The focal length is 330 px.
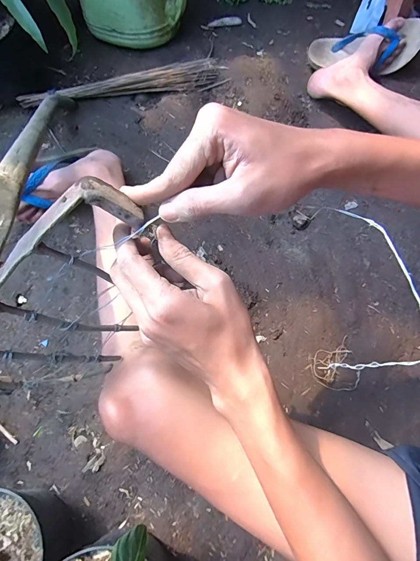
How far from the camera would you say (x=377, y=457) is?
1.202ft

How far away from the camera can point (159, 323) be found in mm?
225

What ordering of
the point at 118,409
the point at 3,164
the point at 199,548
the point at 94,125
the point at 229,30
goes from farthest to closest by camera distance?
the point at 229,30, the point at 94,125, the point at 199,548, the point at 3,164, the point at 118,409

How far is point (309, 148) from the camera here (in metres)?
0.217

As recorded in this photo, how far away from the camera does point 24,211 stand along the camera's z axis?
0.594 m

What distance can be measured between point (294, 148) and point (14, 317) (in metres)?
0.565

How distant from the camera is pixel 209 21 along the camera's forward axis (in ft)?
2.935

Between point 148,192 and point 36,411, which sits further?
point 36,411

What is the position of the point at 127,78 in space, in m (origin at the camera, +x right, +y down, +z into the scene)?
(-0.198, -0.485, 0.783)

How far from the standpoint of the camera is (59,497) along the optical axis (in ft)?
1.578

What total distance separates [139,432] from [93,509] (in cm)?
26.0

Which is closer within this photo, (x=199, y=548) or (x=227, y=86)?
(x=199, y=548)

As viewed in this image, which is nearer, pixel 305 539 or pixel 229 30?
pixel 305 539

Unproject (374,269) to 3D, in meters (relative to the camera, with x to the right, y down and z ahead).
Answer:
(0.311, -0.021, 0.618)

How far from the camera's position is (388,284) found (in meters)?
0.604

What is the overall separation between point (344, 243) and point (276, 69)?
1.568 ft

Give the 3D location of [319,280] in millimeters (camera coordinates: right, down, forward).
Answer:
(206, 0, 612)

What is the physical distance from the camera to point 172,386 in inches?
13.19

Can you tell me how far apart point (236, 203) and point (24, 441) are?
53.6cm

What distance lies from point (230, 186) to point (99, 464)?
473 mm

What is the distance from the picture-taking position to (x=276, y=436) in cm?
23.9

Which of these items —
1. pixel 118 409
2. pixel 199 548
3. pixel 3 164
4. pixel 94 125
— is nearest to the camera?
pixel 118 409

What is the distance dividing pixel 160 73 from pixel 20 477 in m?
0.865
